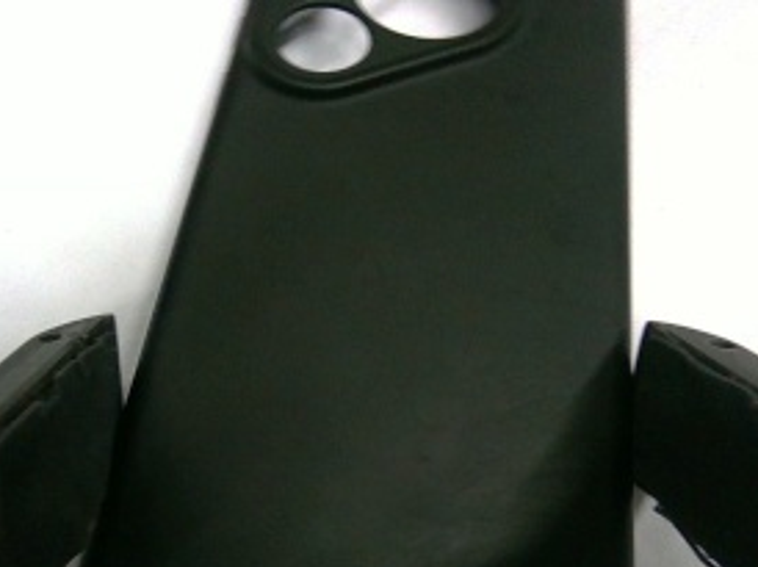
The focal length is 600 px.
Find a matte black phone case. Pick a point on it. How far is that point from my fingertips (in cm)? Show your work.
Where the fingertips would meet: at (369, 372), depth ≈ 11.4 cm
Matte black phone case: at (363, 513), depth ≈ 8.3 cm
Forward = object depth - fingertip depth = 8.3 - 11.4 = -3.1 cm
Right of the fingertips ≈ -0.3 cm
Down from the fingertips ≈ 1.8 cm
Total distance = √(forward² + right² + down²) = √((-3.1)² + (-0.3)² + 1.8²) = 3.6 cm
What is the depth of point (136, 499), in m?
0.085
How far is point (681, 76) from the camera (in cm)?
12.6
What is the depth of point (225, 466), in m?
0.086
